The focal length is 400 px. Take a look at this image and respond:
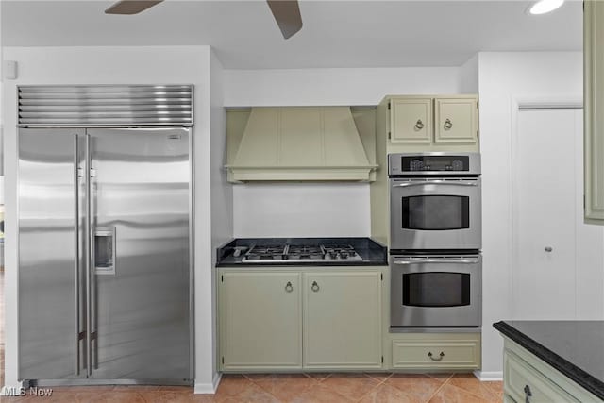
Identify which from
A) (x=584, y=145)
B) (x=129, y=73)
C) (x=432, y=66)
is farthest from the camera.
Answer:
(x=432, y=66)

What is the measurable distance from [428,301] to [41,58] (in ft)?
11.2

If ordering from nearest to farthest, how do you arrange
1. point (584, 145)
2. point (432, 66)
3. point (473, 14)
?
point (584, 145) < point (473, 14) < point (432, 66)

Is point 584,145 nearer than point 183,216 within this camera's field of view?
Yes

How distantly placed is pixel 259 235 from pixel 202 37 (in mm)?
1806

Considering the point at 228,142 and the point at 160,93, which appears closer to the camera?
the point at 160,93

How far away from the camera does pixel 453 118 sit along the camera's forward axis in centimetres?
304

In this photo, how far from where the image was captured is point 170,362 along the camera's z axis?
9.55 ft

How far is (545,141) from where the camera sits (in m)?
3.04

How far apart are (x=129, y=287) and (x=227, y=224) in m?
0.99

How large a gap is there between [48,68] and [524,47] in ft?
11.6

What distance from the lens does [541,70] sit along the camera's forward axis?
306 centimetres

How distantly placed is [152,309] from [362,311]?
1568 mm

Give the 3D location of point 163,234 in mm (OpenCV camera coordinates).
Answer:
(-994, 237, 2867)

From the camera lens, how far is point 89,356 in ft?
9.53

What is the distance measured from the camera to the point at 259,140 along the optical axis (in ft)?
11.3

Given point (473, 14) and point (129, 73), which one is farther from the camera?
point (129, 73)

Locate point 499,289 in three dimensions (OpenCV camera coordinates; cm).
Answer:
(152, 68, 307)

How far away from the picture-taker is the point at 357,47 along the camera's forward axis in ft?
9.93

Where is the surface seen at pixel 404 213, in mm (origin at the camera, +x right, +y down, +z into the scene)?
(782, 94, 3047)

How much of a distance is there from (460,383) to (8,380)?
336cm

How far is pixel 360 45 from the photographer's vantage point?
118 inches

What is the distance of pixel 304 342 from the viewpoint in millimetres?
3084
